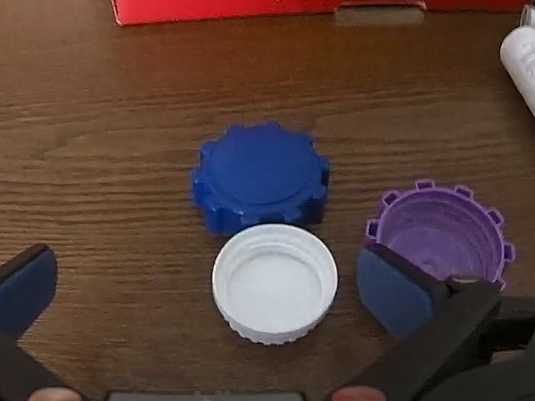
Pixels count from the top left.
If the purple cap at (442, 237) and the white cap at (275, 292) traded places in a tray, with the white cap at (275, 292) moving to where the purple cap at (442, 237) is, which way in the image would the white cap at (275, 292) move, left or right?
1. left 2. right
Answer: 2.
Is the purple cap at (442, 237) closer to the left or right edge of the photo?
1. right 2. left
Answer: 1.
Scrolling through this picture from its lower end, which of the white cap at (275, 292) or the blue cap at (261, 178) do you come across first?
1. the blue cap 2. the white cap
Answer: 2.
